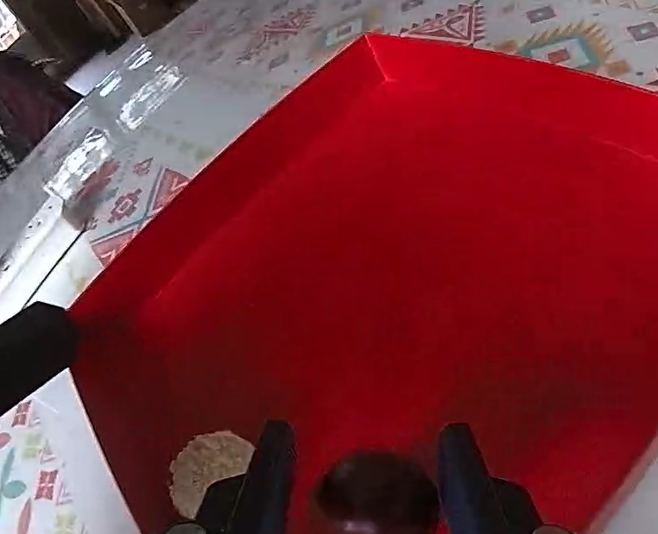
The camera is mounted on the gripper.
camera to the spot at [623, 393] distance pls Around 138 mm
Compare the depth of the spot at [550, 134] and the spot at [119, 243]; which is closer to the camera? The spot at [550, 134]
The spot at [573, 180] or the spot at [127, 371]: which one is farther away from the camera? The spot at [127, 371]
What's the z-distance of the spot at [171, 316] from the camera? Around 253 mm
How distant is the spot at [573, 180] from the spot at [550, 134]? Around 31 mm
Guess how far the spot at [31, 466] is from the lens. Around 243 mm
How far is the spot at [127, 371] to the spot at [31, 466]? Around 87 mm
